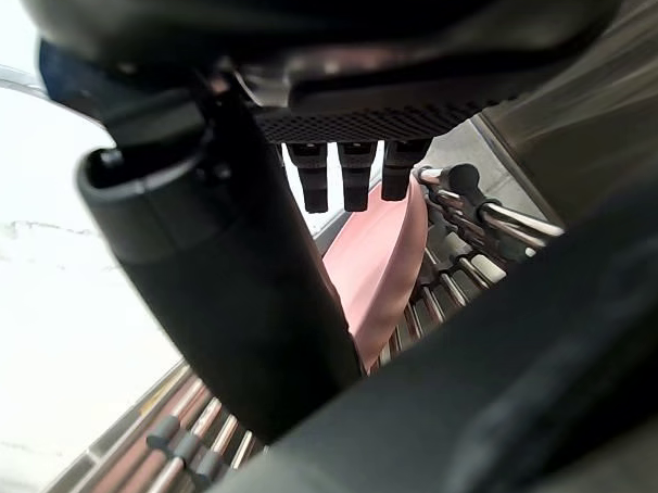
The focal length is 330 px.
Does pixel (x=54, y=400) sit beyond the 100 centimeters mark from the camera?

no

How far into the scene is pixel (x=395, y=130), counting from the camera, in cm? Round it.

7 centimeters

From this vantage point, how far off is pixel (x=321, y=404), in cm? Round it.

7 centimeters

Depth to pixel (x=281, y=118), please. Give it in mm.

65 millimeters

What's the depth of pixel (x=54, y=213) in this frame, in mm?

560 millimeters

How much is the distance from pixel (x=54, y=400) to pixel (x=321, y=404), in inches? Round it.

32 inches

